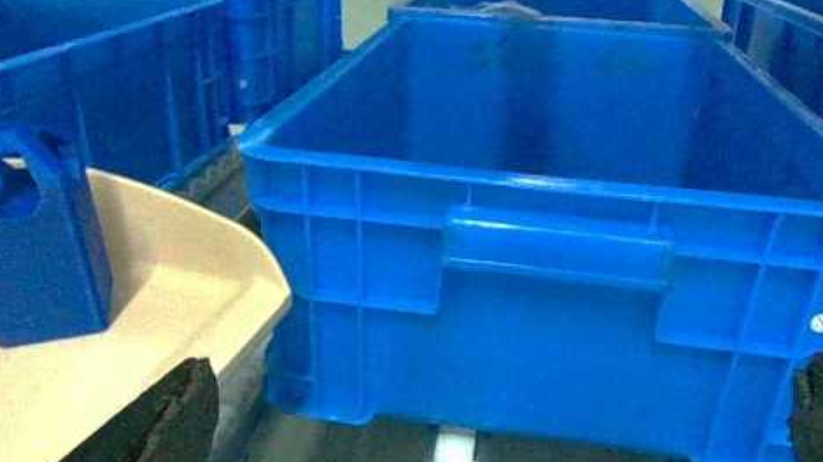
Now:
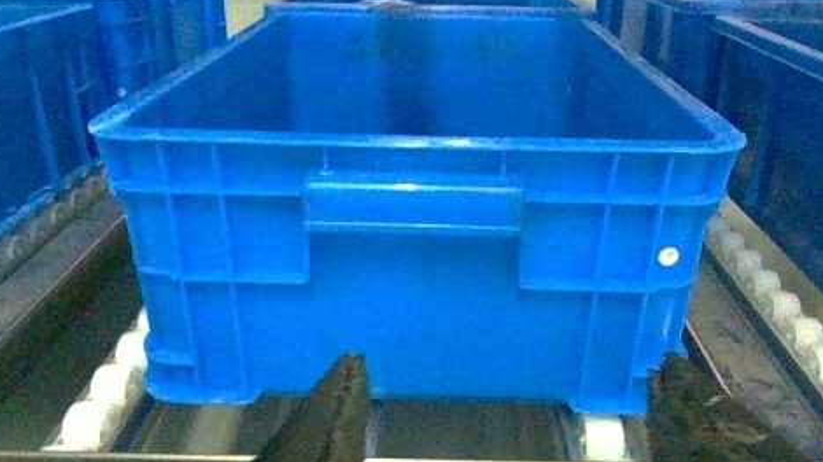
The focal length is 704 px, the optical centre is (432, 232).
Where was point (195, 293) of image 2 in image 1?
[323, 312]
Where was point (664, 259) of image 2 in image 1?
[816, 326]
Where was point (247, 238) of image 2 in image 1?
[381, 265]
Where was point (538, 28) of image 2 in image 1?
[668, 48]
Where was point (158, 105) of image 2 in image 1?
[297, 122]
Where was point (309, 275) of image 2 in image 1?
[438, 307]
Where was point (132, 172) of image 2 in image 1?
[273, 191]
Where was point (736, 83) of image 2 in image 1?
out of view
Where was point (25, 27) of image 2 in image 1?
[163, 21]
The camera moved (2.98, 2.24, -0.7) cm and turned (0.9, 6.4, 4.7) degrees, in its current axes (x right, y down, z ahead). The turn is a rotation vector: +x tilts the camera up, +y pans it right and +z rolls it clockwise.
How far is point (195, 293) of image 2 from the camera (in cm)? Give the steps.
Same point in image 1: (323, 312)
Lens distortion: small
Without the rotation = (323, 312) rotated by (-0.9, -6.4, -4.7) degrees = (248, 337)
Shift in x = 248 - 195 = 53 px
Pixels from centre = 248 - 432 = -184 px
Depth = (focal length * move right - pixels from centre * move ahead) / shift = (704 * 2.98 - (-184) * (-0.7)) / 53 = (2097.92 - 128.8) / 53 = 1969.12 / 53 = 37.2 cm
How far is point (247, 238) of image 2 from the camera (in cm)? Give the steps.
Same point in image 1: (381, 265)
Lens distortion: small
Without the rotation = (381, 265) rotated by (-0.9, -6.4, -4.7) degrees = (304, 284)
Shift in x = 304 - 247 = 57 px
Pixels from centre = 304 - 432 = -128 px
Depth = (focal length * move right - pixels from centre * move ahead) / shift = (704 * 2.98 - (-128) * (-0.7)) / 57 = (2097.92 - 89.6) / 57 = 2008.32 / 57 = 35.2 cm
